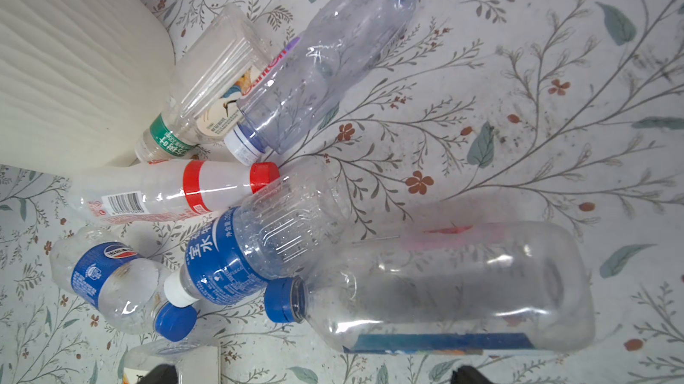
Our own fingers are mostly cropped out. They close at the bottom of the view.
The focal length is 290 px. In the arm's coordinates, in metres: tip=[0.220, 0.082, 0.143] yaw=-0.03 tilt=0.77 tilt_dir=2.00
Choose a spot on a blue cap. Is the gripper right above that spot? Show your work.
Blue cap: pixel (175, 323)
Where the gripper would land: (367, 340)
Gap right in the image ≈ -0.166 m
Gap up in the image ≈ 0.000 m
Image right, in the arm's axes = (cos(yaw), sin(yaw)) = (cos(-0.03), sin(-0.03)) = (1.000, -0.030)
Image up, in the arm's axes = (-sin(yaw), cos(yaw)) = (0.030, 1.000)
Move = gap right · image right + gap up · image up = -0.166 · (1.000, -0.030) + 0.000 · (0.030, 1.000) = (-0.166, 0.005) m
Target = tip + move = (0.220, 0.082) + (-0.166, 0.005) = (0.054, 0.087) m
Distance to move = √((-0.166)² + 0.005²) = 0.166 m
Lined up (within 0.02 m)? 0.166 ≥ 0.02, so no
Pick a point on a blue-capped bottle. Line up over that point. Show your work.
Blue-capped bottle: pixel (98, 269)
Where the gripper would land: (367, 340)
Gap right in the image ≈ -0.237 m
Gap up in the image ≈ 0.042 m
Image right, in the arm's axes = (cos(yaw), sin(yaw)) = (cos(-0.03), sin(-0.03)) = (1.000, -0.030)
Image up, in the arm's axes = (-sin(yaw), cos(yaw)) = (0.030, 1.000)
Move = gap right · image right + gap up · image up = -0.237 · (1.000, -0.030) + 0.042 · (0.030, 1.000) = (-0.236, 0.049) m
Target = tip + move = (0.220, 0.082) + (-0.236, 0.049) = (-0.016, 0.131) m
Distance to move = √((-0.236)² + 0.049²) = 0.241 m
Lined up to begin with (within 0.02 m)? 0.241 ≥ 0.02, so no
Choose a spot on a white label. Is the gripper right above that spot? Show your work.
White label: pixel (124, 203)
Where the gripper would land: (367, 340)
Gap right in the image ≈ -0.215 m
Gap up in the image ≈ 0.097 m
Image right, in the arm's axes = (cos(yaw), sin(yaw)) = (cos(-0.03), sin(-0.03)) = (1.000, -0.030)
Image up, in the arm's axes = (-sin(yaw), cos(yaw)) = (0.030, 1.000)
Move = gap right · image right + gap up · image up = -0.215 · (1.000, -0.030) + 0.097 · (0.030, 1.000) = (-0.212, 0.103) m
Target = tip + move = (0.220, 0.082) + (-0.212, 0.103) = (0.008, 0.185) m
Distance to move = √((-0.212)² + 0.103²) = 0.236 m
Lined up (within 0.02 m)? 0.236 ≥ 0.02, so no
